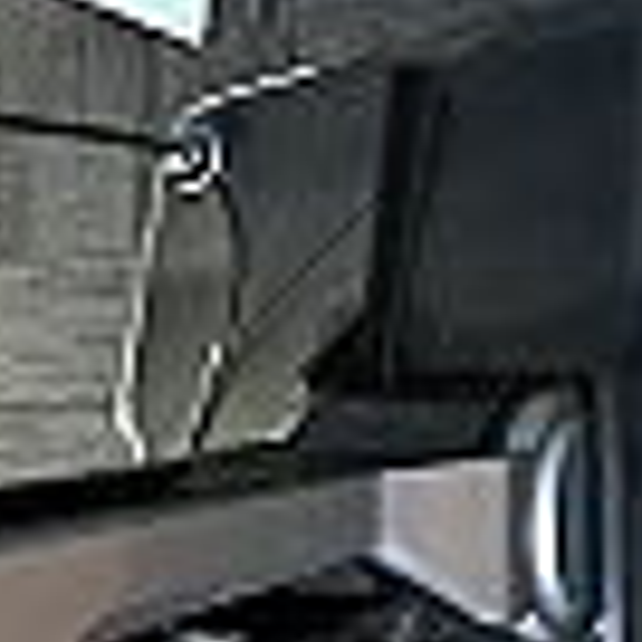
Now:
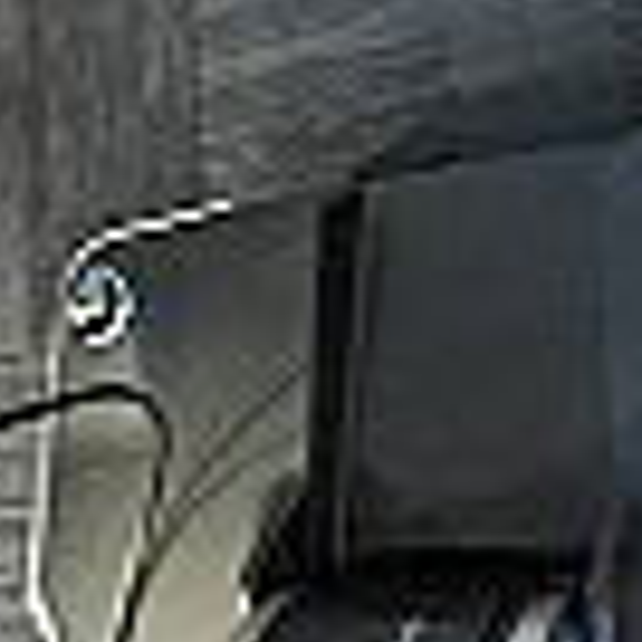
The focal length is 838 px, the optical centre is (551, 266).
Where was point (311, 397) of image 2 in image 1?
[373, 236]
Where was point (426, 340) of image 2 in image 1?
[477, 191]
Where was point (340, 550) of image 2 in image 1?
[388, 375]
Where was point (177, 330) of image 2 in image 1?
[260, 179]
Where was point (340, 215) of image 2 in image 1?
[408, 82]
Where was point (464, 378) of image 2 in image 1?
[509, 223]
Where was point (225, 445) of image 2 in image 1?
[292, 281]
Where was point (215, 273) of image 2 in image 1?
[296, 128]
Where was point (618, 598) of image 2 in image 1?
[628, 399]
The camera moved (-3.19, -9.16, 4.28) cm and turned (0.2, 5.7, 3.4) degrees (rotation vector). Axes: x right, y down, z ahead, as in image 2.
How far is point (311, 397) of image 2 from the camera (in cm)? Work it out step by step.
Same point in image 1: (373, 236)
Lens distortion: small
With the camera's turn undone = (373, 236) rotated by (-0.2, -5.7, -3.4) degrees = (282, 252)
Parallax in y = 252 - 397 = -145 px
Pixels from centre = 252 - 266 = -14 px
Depth = (focal length * move down - pixels from centre * move ahead) / parallax = (838 * (-9.16) - (-14) * 4.28) / (-145) = (-7676.08 - (-59.92)) / (-145) = -7616.16 / (-145) = 52.5 cm
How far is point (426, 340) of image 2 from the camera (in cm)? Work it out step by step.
Same point in image 1: (477, 191)
Lens distortion: small
With the camera's turn undone = (477, 191) rotated by (-0.2, -5.7, -3.4) degrees = (388, 200)
Parallax in y = 200 - 340 = -140 px
Pixels from centre = 200 - 266 = -66 px
Depth = (focal length * move down - pixels from centre * move ahead) / parallax = (838 * (-9.16) - (-66) * 4.28) / (-140) = (-7676.08 - (-282.48)) / (-140) = -7393.6 / (-140) = 52.8 cm
